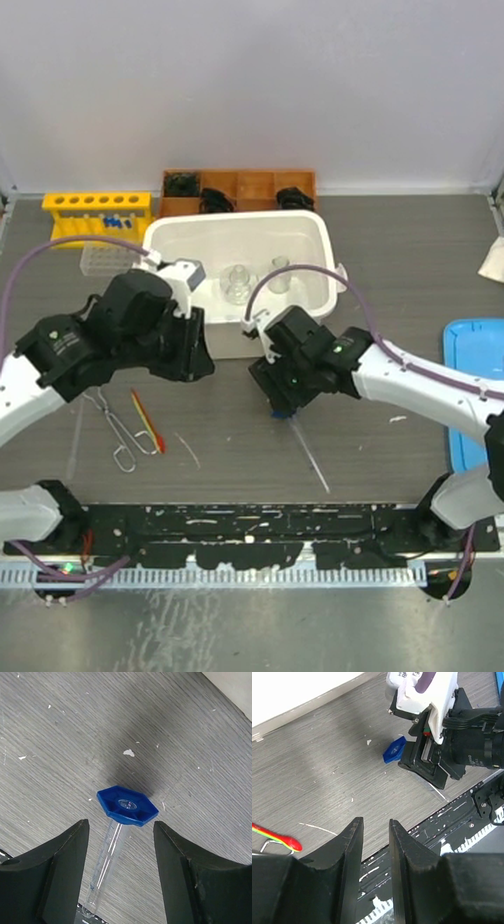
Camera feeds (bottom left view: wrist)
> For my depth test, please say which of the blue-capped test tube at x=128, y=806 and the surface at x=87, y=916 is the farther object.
surface at x=87, y=916
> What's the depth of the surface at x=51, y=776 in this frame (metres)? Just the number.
0.210
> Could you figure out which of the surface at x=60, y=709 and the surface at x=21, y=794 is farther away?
surface at x=21, y=794
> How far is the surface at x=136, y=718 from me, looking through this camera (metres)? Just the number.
0.185
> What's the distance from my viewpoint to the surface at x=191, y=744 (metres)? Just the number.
0.190
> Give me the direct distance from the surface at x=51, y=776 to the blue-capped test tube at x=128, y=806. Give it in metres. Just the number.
0.087
